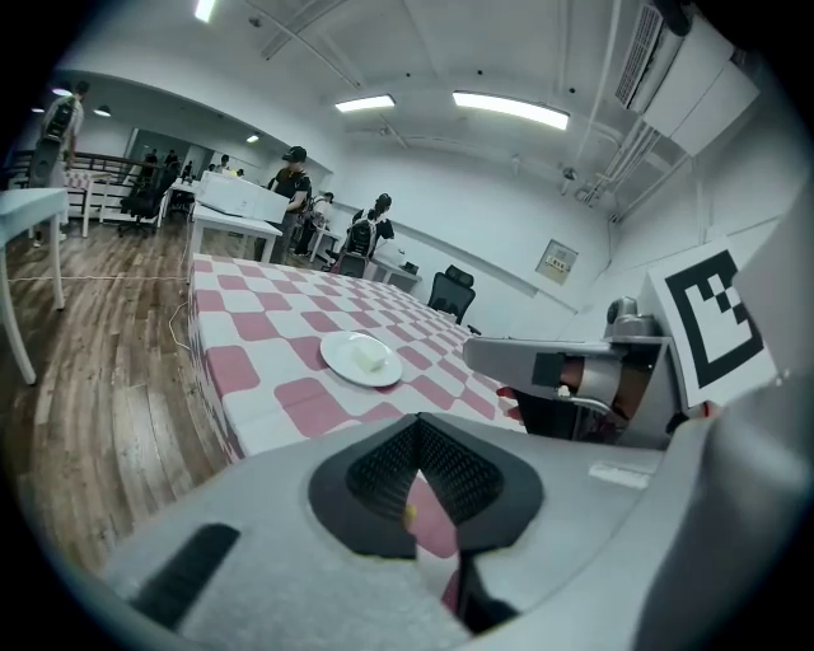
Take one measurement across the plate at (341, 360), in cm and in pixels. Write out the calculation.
Real size ~ 15.2 cm
Opposite edges: (319, 347), (402, 371)
Size in the image = sqrt((402 - 319)**2 + (371 - 347)**2) = 86 px
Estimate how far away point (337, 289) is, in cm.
63.1
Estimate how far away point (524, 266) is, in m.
2.53
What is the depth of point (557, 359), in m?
0.09
